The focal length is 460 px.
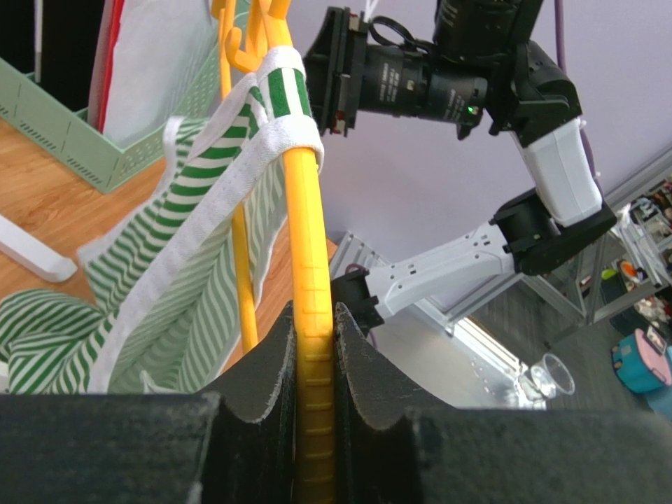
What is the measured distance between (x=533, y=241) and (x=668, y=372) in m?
3.582

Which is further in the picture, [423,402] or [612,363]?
[612,363]

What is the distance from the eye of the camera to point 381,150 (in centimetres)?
85.7

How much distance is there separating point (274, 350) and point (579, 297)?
347.6 cm

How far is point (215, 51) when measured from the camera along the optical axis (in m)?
0.712

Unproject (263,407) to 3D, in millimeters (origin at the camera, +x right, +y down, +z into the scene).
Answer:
(-11, 24, 69)

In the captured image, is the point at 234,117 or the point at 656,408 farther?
the point at 656,408

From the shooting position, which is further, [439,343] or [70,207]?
[439,343]

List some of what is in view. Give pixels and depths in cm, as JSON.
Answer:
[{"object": "cloth", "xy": [180, 262], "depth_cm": 17.4}]

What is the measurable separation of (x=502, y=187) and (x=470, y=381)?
0.390 meters

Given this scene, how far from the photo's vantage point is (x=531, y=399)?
0.972 metres

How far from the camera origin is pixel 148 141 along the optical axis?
680mm

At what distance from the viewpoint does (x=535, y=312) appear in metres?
3.198

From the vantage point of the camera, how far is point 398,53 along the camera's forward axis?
0.380 m

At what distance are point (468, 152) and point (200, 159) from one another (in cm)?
71.5

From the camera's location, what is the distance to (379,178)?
0.893 metres

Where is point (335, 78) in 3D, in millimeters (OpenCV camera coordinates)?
(-1, -141, 370)

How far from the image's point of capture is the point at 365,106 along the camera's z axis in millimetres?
394
